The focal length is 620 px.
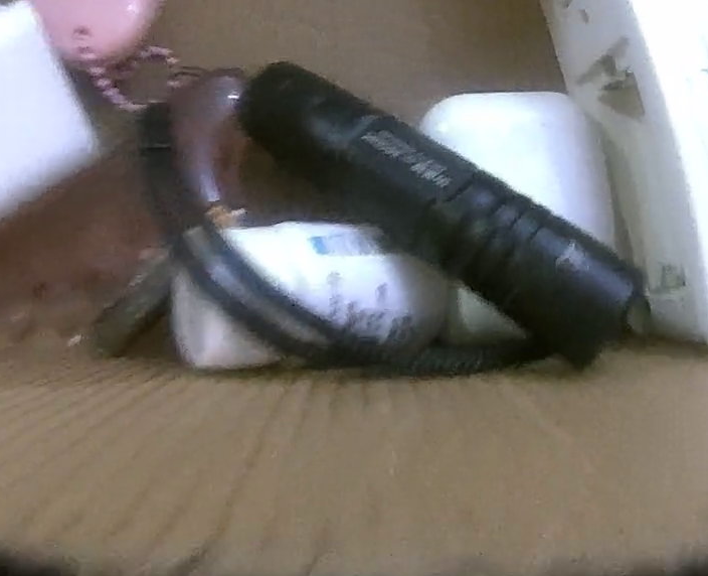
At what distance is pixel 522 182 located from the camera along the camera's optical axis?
0.104 meters

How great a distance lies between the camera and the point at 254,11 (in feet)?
0.441

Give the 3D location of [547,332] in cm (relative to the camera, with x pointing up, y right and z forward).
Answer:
(-0.7, 3.0, 9.2)

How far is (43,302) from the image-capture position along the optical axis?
0.415ft

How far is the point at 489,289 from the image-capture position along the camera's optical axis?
9.3cm

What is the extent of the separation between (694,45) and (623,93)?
1.7 cm

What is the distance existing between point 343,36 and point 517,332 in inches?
3.12

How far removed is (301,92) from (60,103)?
0.046m

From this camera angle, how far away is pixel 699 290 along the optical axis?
0.092 m

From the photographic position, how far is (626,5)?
9.4cm

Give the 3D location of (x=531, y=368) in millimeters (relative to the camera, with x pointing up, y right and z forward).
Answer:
(-13, 29, 97)

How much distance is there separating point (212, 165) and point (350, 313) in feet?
0.121

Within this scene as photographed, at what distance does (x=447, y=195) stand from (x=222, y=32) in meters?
0.075

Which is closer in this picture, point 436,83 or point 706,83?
point 706,83

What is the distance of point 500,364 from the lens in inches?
3.90

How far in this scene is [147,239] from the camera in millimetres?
125

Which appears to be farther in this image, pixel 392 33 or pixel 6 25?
pixel 392 33

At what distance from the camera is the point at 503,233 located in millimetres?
92

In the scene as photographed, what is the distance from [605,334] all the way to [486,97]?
0.050m

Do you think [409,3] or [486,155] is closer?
[486,155]

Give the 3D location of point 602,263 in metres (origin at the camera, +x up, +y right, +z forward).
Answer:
(0.003, 0.039, 0.091)
